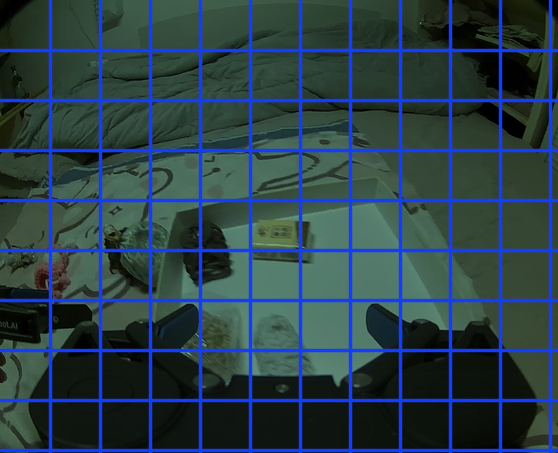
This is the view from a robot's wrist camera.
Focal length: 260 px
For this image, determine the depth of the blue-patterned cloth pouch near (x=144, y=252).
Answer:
Approx. 29.9 centimetres.
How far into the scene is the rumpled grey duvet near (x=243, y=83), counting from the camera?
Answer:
Approx. 68.4 centimetres.
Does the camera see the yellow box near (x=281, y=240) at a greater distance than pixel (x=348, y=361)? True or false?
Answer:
True.
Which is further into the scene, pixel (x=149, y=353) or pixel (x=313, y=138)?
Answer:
Pixel (x=313, y=138).
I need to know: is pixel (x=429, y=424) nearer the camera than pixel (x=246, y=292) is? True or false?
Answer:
True.
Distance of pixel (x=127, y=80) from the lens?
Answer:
Approx. 73.7 centimetres.
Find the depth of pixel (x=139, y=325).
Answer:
Approx. 7.7 centimetres.
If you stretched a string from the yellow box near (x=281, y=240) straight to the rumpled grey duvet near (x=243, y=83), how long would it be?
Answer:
Approx. 61.2 centimetres.
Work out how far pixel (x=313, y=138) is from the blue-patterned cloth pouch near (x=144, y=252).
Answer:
Approx. 43.2 centimetres.
